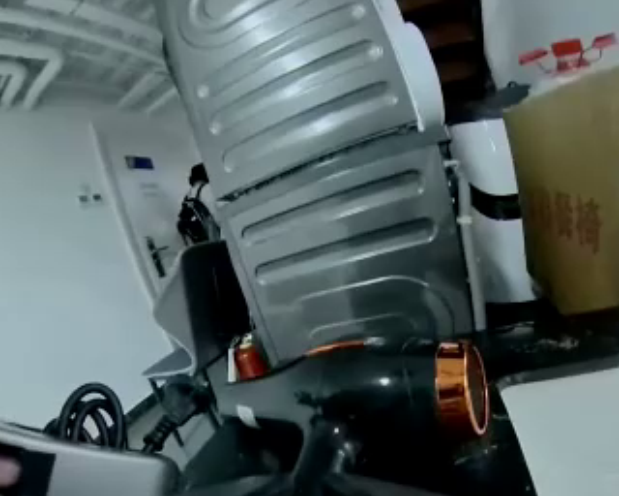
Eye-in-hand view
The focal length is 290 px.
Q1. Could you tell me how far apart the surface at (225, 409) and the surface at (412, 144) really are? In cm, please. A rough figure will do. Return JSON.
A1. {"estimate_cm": 54}

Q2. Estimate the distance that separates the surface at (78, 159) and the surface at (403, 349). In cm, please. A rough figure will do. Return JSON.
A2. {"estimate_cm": 239}

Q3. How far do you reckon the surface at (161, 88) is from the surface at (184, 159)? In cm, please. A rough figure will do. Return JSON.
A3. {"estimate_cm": 69}

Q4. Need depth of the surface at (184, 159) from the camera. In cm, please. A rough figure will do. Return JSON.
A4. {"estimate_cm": 274}

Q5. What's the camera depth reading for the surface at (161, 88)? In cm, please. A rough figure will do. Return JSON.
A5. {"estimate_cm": 228}

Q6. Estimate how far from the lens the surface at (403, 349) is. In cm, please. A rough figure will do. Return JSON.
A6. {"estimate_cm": 15}

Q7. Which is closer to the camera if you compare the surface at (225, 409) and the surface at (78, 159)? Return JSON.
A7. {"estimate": "surface at (225, 409)"}

